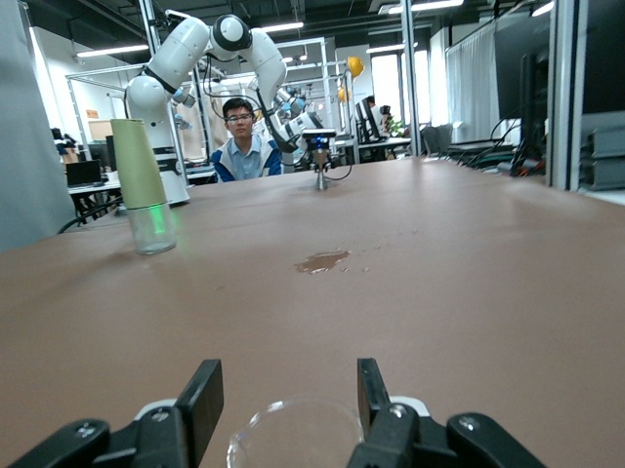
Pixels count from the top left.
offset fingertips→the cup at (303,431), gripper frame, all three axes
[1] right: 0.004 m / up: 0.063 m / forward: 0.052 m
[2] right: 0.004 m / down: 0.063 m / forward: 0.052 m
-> [2] right: 0.004 m / down: 0.063 m / forward: 0.052 m
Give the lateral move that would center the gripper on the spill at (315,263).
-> Right: 0.016 m.
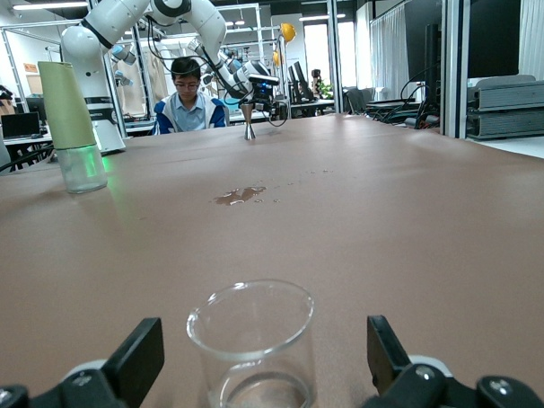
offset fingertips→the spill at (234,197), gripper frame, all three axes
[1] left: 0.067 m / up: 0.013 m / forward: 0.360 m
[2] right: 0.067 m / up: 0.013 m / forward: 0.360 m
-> [1] left: 0.067 m / up: 0.013 m / forward: 0.360 m
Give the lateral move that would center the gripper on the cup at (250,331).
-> Left: 0.009 m.
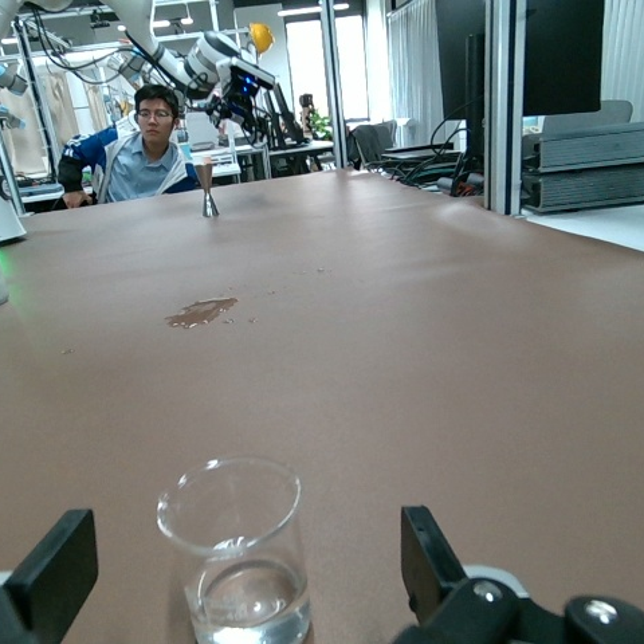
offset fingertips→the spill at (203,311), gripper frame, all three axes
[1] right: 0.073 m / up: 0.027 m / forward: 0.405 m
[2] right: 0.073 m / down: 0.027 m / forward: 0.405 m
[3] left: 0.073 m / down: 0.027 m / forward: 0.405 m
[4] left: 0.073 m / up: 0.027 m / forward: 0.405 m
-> [4] left: 0.073 m / up: 0.027 m / forward: 0.405 m
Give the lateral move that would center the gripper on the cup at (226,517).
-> Left: 0.012 m.
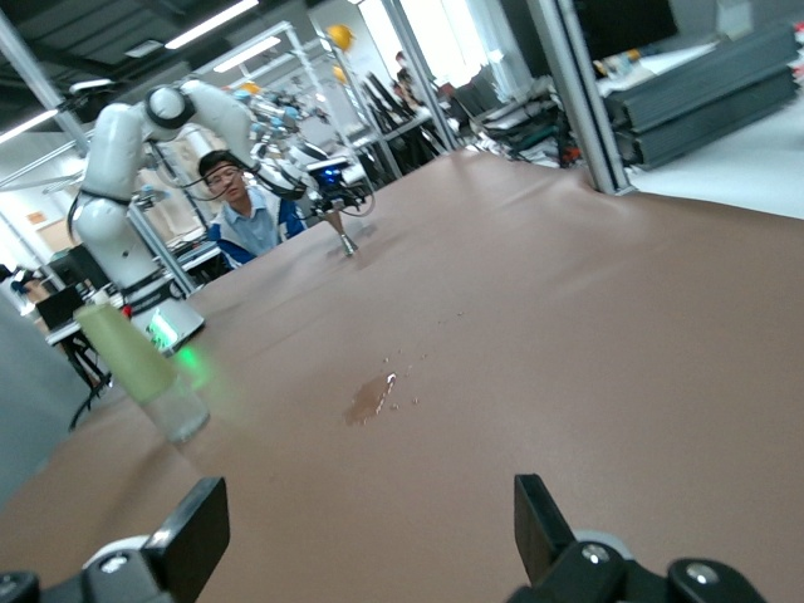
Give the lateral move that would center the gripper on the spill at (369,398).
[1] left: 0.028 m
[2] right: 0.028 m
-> [1] left: 0.028 m
